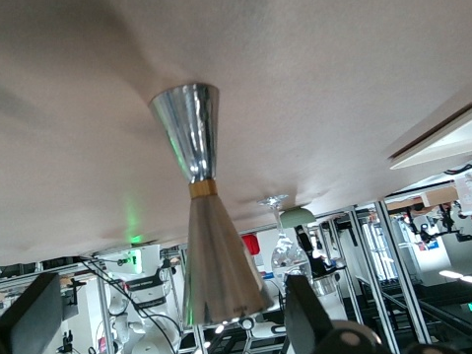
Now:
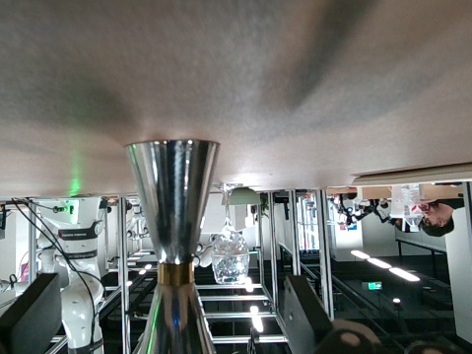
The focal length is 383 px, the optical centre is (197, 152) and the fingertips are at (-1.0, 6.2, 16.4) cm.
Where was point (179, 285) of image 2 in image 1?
[207, 198]
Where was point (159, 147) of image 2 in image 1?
[173, 95]
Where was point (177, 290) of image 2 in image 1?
[206, 202]
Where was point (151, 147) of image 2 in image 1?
[167, 95]
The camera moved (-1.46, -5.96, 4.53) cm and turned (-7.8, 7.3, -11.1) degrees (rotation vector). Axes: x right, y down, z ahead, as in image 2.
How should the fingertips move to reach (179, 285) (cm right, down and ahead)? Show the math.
In image 1: (207, 198)
Lens distortion: small
With the camera's turn undone = (207, 198) rotated by (7.8, -7.3, 11.1) degrees = (154, 142)
Shift in y = 142 - 285 = -143 px
Pixels from centre = 142 - 152 = -10 px
Depth = (focal length * move down - pixels from centre * move ahead) / shift = (383 * (-5.96) - (-10) * 4.53) / (-143) = (-2282.68 - (-45.3)) / (-143) = -2237.38 / (-143) = 15.6 cm
Right of the camera = (x - centre x) * depth / focal length = (179 - 197) * 15.6 / 383 = -0.7 cm
Down from the camera = (y - centre y) * depth / focal length = (285 - 152) * 15.6 / 383 = 5.4 cm
Offset = (right, down, depth) - fingertips = (-0.7, 5.4, 15.6) - (-1.0, 6.2, 16.4) = (0.3, -0.8, -0.8) cm
Would the fingertips close on that exact spot? yes
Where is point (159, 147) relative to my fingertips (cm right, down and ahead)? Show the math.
In image 1: (173, 95)
Lens distortion: small
With the camera's turn undone = (173, 95) rotated by (7.8, -7.3, 11.1) degrees = (139, 31)
Shift in y = 31 - 147 = -116 px
Pixels from centre = 31 - 152 = -121 px
Depth = (focal length * move down - pixels from centre * move ahead) / shift = (383 * (-5.96) - (-121) * 4.53) / (-116) = (-2282.68 - (-548.13)) / (-116) = -1734.55 / (-116) = 15.0 cm
Right of the camera = (x - centre x) * depth / focal length = (159 - 197) * 15.0 / 383 = -1.5 cm
Down from the camera = (y - centre y) * depth / focal length = (147 - 152) * 15.0 / 383 = -0.2 cm
Offset = (right, down, depth) - fingertips = (-1.5, -0.2, 15.0) - (-1.0, 6.2, 16.4) = (-0.5, -6.4, -1.4) cm
Would the fingertips close on that exact spot? no
